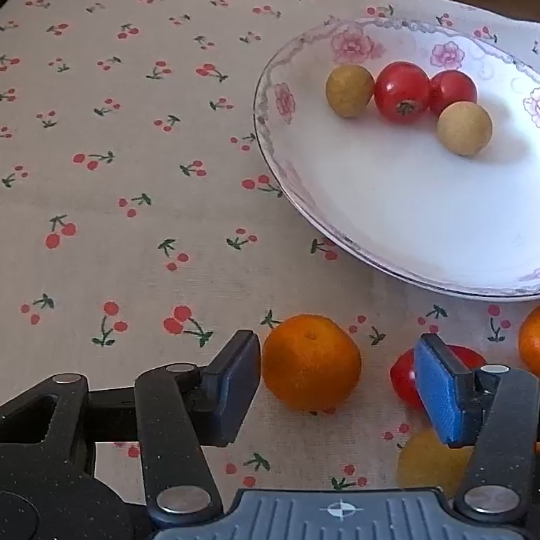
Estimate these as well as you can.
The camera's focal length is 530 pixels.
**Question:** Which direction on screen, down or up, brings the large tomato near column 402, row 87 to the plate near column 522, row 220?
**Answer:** down

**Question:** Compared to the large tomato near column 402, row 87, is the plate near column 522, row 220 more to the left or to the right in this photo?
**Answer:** right

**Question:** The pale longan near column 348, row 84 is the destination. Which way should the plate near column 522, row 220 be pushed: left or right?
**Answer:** left

